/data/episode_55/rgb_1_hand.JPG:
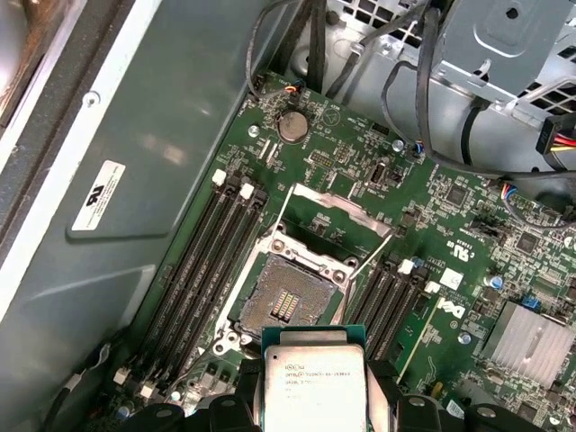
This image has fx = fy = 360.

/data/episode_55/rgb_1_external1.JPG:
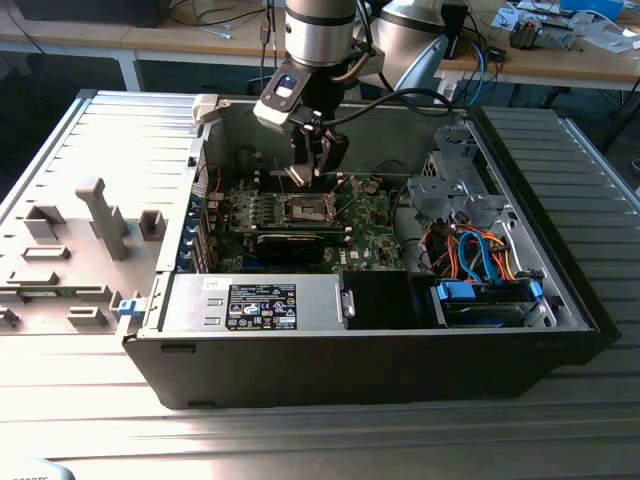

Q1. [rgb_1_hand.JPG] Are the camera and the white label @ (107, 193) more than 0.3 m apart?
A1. Nope

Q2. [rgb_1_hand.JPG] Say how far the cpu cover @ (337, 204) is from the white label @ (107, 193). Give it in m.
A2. Around 0.148 m

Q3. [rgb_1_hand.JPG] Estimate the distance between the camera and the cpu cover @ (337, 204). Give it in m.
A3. Around 0.246 m

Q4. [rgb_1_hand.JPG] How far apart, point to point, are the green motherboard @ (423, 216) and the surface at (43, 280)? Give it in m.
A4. Around 0.220 m

